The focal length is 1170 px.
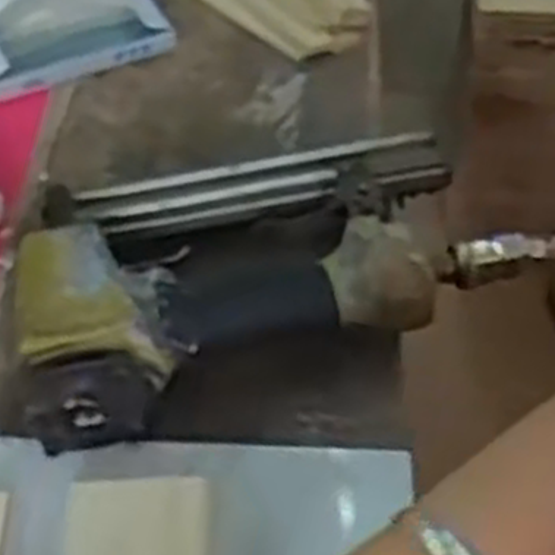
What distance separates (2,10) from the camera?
2.439ft

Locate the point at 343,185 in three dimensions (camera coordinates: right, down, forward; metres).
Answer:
(0.034, -0.048, 0.606)

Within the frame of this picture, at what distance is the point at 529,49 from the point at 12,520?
558 millimetres

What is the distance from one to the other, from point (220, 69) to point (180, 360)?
26.5 centimetres

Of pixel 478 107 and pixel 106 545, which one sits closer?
pixel 106 545

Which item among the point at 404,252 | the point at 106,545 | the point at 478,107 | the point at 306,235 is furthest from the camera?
the point at 478,107

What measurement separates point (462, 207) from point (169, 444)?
533mm

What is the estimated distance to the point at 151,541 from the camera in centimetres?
44.7

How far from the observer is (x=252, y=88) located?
28.12 inches

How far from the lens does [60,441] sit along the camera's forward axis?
507 mm

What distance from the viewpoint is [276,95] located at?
710 mm

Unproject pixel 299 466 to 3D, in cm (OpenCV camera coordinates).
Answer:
(0.9, 8.0, 50.3)

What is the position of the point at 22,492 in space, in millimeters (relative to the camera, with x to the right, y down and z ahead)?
(-108, 91, 492)

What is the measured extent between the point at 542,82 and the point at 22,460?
54.3 centimetres

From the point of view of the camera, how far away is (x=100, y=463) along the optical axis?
0.495 m

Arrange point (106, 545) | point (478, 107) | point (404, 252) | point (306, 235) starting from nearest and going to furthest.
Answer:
1. point (106, 545)
2. point (404, 252)
3. point (306, 235)
4. point (478, 107)

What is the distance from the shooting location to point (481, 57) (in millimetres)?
880

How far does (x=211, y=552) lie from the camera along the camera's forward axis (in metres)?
0.443

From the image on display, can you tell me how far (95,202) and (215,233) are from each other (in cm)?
6.6

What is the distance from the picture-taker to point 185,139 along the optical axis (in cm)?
68.7

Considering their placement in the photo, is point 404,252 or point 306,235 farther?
point 306,235

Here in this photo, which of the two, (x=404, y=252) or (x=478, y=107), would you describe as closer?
(x=404, y=252)

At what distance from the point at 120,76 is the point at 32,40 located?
0.207 feet
